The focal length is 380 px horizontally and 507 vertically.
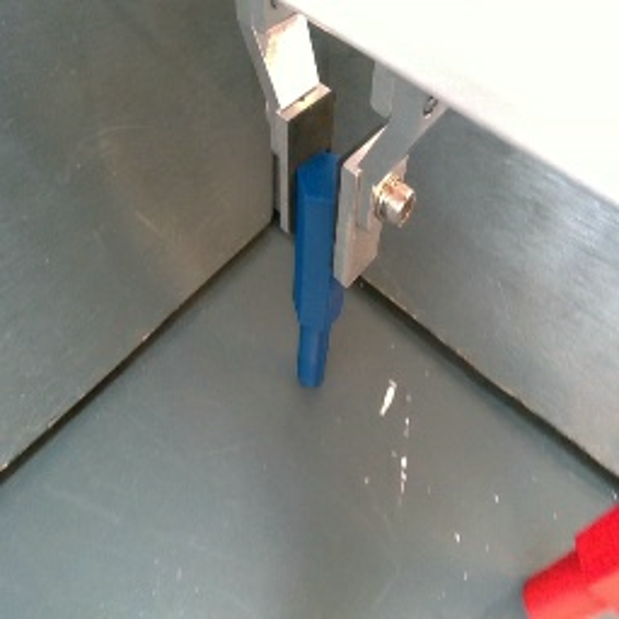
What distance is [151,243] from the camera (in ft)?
0.70

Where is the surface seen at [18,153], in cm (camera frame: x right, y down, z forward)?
(-13.5, -5.6, 17.8)

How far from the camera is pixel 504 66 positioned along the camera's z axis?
0.06 metres

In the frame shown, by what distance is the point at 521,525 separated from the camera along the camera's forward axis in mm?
173

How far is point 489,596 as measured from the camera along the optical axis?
0.519 ft

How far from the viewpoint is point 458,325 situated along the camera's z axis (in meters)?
0.21

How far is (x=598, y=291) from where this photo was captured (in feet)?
0.59

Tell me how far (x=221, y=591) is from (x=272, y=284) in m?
0.13

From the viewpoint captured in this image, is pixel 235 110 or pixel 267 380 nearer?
pixel 267 380

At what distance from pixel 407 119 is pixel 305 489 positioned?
0.13 meters

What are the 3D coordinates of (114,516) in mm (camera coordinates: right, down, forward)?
(-85, 69, 170)

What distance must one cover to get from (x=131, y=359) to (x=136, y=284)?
0.105 ft

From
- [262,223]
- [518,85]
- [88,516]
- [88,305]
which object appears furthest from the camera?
[262,223]

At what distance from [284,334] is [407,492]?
9.3cm

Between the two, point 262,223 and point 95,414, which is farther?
point 262,223

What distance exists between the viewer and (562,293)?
0.19 m

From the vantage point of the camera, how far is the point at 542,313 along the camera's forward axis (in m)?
0.19

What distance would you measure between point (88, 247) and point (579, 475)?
0.26 m

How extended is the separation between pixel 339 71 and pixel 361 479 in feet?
0.62

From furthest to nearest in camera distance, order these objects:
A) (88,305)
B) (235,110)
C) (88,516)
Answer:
1. (235,110)
2. (88,305)
3. (88,516)

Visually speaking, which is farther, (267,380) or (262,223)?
(262,223)

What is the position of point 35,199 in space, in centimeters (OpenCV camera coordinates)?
(-12.9, -4.1, 18.1)

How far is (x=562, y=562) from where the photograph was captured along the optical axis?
0.14 meters
